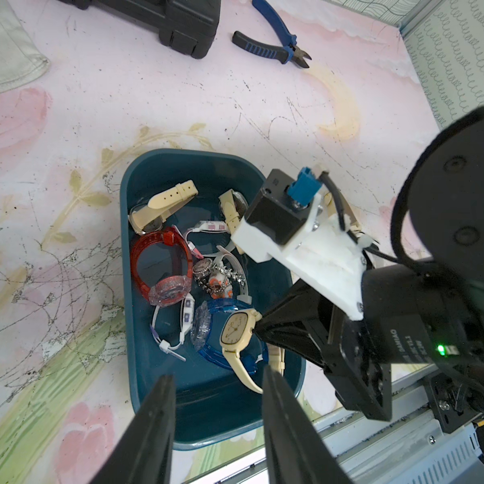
**In the tool frame, what is the left/right and up/down move toward the dark teal tray at <218, 409>? Roughly is fine.**
Translate 0 centimetres left and 17 centimetres down.

**The red watch at <167, 293> sits on which side of the fingers, left or right?**
Left, that's it.

**By how much should the gripper move forward to bring its tips level with the dark teal tray at <218, 409>? Roughly is fine.**
Roughly 10 centimetres ahead of the tips.

**Looking down the gripper's axis, how far ahead of the tips is the red watch at <167, 293>? Roughly is fine.**
Estimated 14 centimetres.

